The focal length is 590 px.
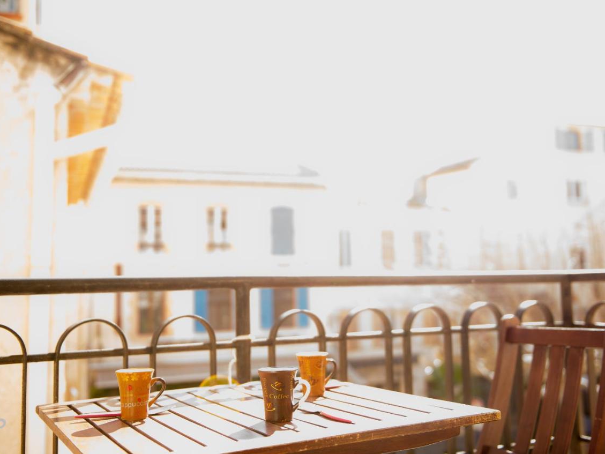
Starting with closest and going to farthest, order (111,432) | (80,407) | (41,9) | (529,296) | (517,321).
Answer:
(111,432) < (80,407) < (517,321) < (41,9) < (529,296)

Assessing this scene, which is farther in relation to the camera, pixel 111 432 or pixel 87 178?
pixel 87 178

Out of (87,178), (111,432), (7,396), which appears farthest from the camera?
(87,178)

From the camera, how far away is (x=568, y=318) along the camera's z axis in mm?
2734

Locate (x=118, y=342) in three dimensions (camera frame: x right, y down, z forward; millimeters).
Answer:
(-5833, 3656, 18820)

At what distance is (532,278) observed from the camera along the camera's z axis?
103 inches

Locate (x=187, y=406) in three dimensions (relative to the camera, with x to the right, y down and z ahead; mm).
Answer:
(-276, 431, 1427)

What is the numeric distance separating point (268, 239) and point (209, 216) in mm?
2372

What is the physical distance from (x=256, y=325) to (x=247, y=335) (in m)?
19.5

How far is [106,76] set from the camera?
20.3ft

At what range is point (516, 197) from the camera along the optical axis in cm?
2303

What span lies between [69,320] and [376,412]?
7.96 metres

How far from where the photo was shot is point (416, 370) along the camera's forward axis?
21540 millimetres

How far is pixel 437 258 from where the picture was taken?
22221mm

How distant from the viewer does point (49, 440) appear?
5.53 meters

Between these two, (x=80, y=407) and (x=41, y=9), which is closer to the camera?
(x=80, y=407)

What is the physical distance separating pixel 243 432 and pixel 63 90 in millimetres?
5908

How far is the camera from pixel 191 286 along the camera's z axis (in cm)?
199

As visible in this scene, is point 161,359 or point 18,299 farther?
point 161,359

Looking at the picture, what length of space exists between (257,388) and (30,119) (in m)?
5.05

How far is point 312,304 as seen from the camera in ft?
72.6

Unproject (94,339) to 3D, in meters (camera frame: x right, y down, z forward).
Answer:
(-6.24, 3.36, 17.78)

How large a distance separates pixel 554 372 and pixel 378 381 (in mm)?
20226
